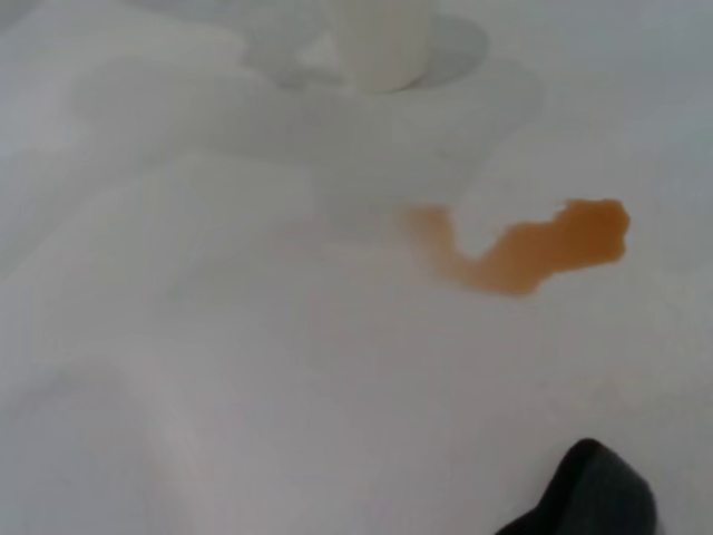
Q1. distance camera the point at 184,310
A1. 297 mm

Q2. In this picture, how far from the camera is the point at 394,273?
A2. 293 mm

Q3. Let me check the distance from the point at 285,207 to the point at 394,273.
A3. 71 mm

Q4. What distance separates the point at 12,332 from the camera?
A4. 303 mm

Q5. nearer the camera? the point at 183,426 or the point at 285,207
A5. the point at 183,426

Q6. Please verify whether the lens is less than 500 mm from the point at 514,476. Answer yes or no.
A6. yes

